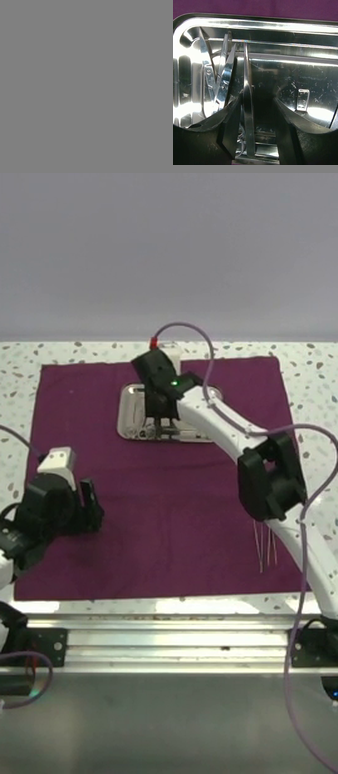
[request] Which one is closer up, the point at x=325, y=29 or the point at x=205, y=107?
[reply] Out of the point at x=325, y=29 and the point at x=205, y=107, closest to the camera is the point at x=325, y=29.
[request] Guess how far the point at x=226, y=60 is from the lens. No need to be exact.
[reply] The scene depth at the point at x=226, y=60 is 15 centimetres.
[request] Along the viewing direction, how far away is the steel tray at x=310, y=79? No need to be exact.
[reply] Looking through the camera, the steel tray at x=310, y=79 is about 14 centimetres away.
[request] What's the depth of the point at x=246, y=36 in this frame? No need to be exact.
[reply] In this image, the depth of the point at x=246, y=36 is roughly 14 centimetres.
